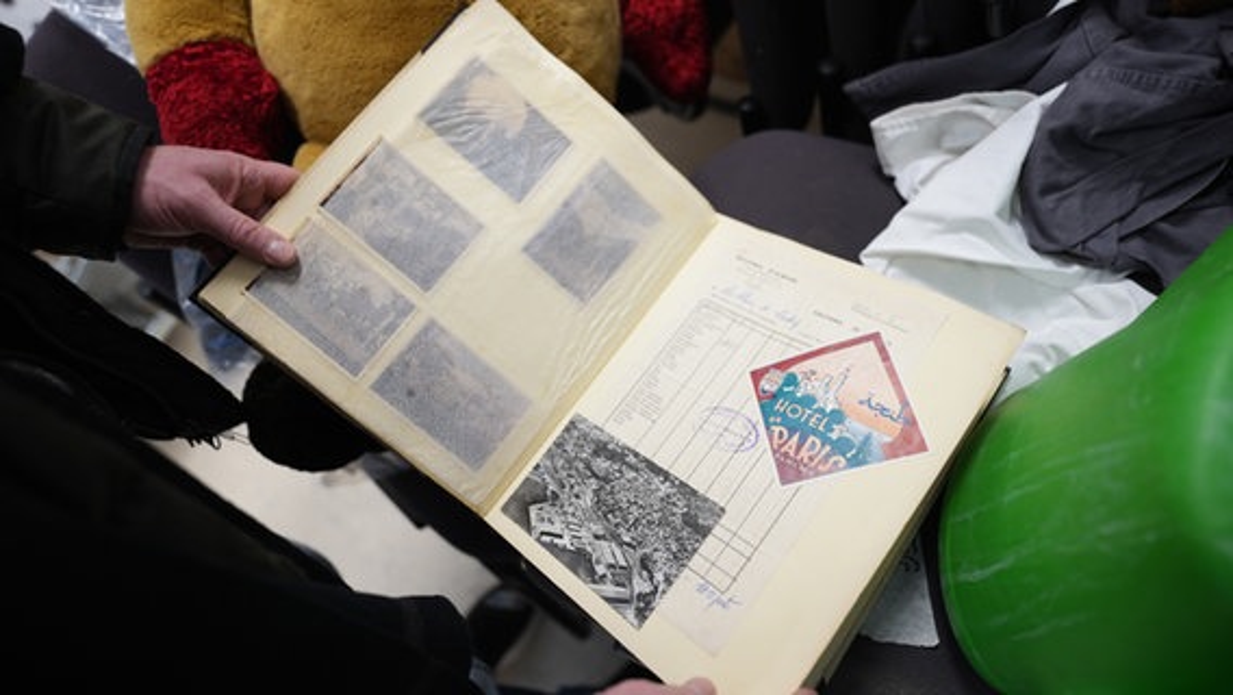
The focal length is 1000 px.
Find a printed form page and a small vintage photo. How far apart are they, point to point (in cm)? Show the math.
Printed form page: at (723, 437), depth: about 60.9 cm
Small vintage photo: at (613, 517), depth: about 60.2 cm
Difference across the image: about 8.2 cm
Depth difference = 60.9 - 60.2 = 0.7 cm
Straight-line distance = sqrt(difference across the image^2 + depth difference^2) = sqrt(8.2^2 + 0.7^2) = 8.2 cm
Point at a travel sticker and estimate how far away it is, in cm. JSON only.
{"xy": [836, 411], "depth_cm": 59.3}
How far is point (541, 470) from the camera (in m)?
0.619
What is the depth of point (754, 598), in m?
0.562
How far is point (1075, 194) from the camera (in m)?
0.684
